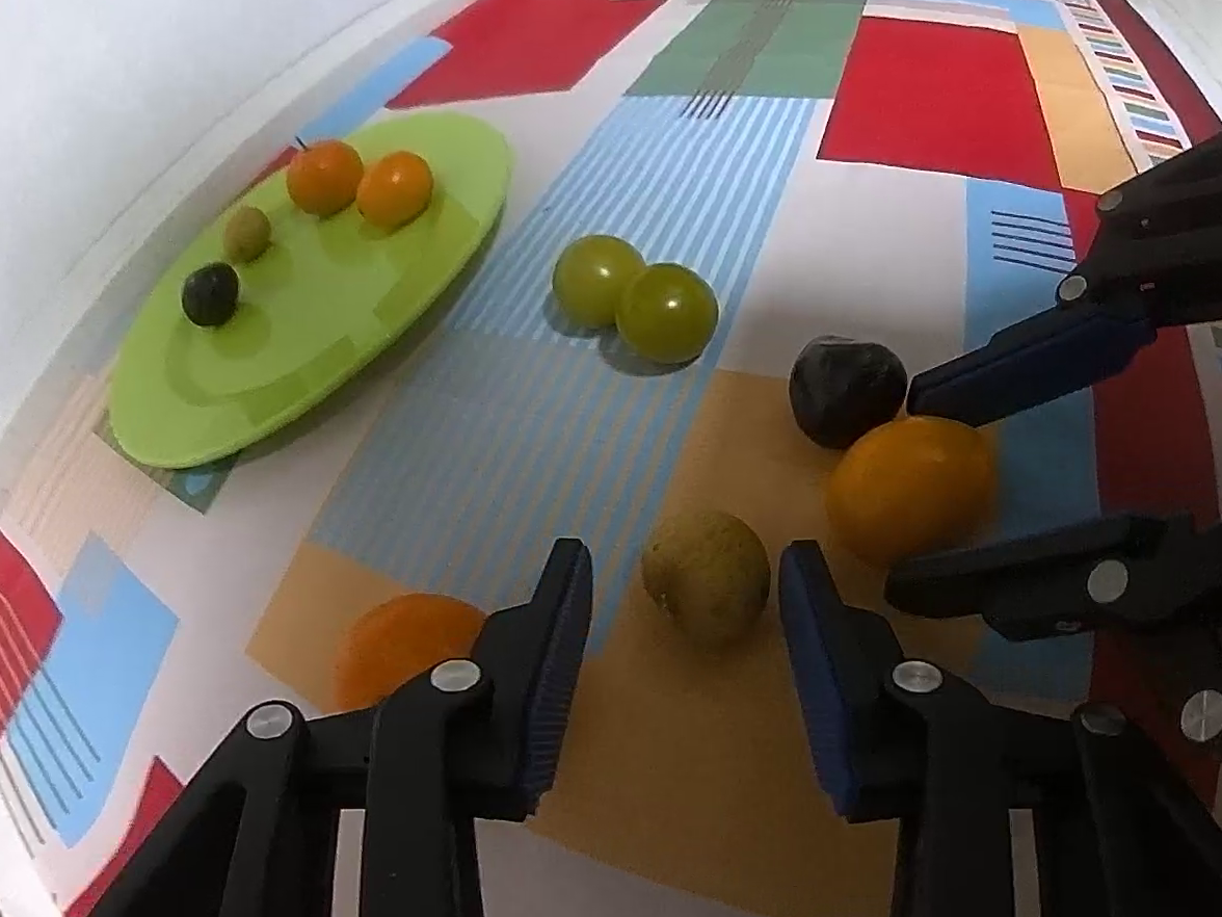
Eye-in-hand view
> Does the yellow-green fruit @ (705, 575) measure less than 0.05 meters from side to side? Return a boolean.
true
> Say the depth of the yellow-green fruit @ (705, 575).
11.7 centimeters
